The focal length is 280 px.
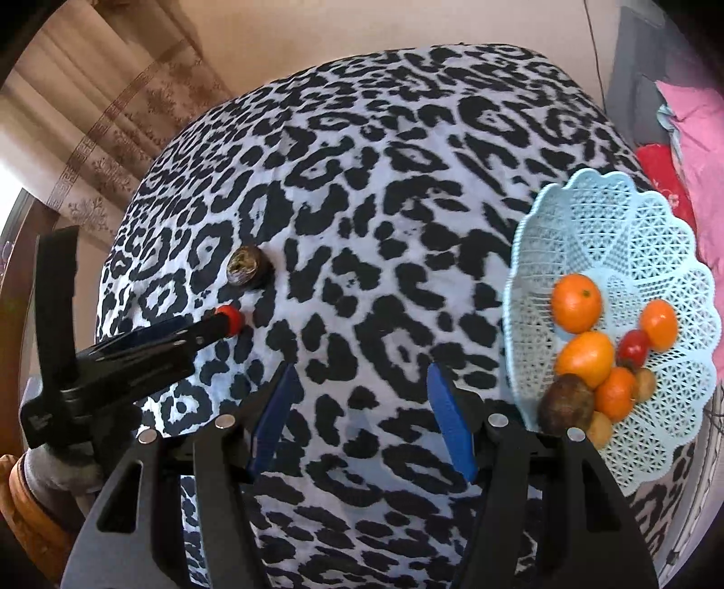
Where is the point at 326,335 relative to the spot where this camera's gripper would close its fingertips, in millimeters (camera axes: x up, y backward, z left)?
(8, -78, 26)

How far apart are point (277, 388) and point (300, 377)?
109 millimetres

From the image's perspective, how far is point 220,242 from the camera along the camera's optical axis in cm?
26.5

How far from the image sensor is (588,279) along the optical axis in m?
0.136

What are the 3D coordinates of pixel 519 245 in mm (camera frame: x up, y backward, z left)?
(29, -133, -88)

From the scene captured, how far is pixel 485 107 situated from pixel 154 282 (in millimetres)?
438

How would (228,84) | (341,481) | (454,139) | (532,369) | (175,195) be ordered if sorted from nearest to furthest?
(532,369)
(341,481)
(454,139)
(175,195)
(228,84)

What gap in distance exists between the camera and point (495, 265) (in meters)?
0.185

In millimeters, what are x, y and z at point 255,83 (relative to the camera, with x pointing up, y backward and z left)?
(932, -885, 448)

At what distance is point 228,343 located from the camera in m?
0.230

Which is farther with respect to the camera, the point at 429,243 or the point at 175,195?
the point at 175,195

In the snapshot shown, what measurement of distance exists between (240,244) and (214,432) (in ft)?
0.728

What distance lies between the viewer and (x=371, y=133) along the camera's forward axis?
248 mm

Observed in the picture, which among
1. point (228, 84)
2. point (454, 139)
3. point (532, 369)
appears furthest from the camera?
point (228, 84)

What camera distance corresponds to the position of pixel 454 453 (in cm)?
7.8

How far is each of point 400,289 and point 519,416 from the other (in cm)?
12.6

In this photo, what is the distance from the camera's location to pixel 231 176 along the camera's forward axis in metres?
0.286

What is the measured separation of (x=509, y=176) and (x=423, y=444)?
22.4 cm

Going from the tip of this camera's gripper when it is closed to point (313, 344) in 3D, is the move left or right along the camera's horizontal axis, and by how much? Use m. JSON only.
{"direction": "left", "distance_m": 0.035}

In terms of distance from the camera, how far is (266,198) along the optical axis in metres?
0.257

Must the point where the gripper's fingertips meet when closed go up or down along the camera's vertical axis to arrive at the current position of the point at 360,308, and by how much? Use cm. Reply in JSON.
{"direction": "up", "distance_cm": 2.9}

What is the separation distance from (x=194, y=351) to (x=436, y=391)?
155 mm

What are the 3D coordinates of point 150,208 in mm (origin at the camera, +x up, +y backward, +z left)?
(139, -331, 327)

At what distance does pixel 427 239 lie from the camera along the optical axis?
0.670 ft

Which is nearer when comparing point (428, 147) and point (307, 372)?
point (307, 372)

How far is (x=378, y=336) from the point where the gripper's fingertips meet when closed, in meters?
0.069
